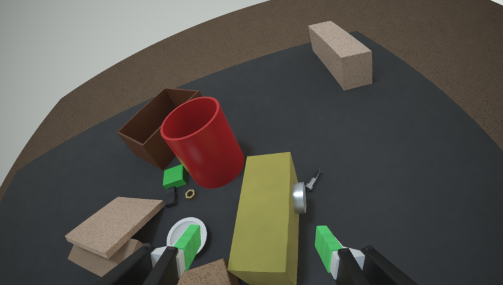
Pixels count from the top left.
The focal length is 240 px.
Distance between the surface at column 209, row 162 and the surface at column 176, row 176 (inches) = 3
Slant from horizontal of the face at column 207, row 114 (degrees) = 90
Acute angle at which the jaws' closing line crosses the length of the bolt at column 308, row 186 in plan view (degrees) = 53
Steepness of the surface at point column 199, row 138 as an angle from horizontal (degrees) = 90
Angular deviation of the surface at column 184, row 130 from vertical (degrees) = 0
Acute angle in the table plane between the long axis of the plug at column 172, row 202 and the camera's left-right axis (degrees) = 80
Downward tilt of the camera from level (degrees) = 42
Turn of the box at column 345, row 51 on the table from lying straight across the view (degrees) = 86
